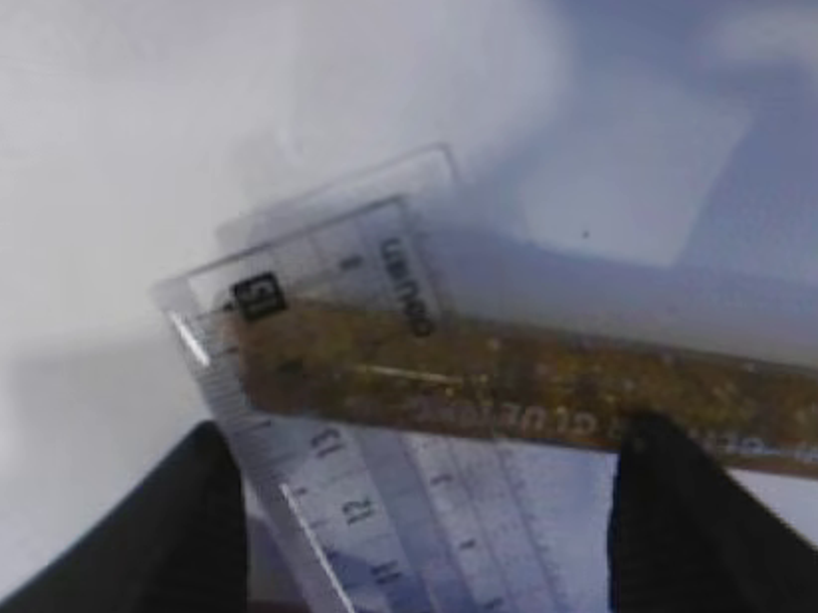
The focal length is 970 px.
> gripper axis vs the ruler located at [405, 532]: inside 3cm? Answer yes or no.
yes
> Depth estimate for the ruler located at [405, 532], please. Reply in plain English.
Roughly 13cm.
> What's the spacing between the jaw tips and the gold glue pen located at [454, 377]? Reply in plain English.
Around 1cm to the gold glue pen located at [454, 377].
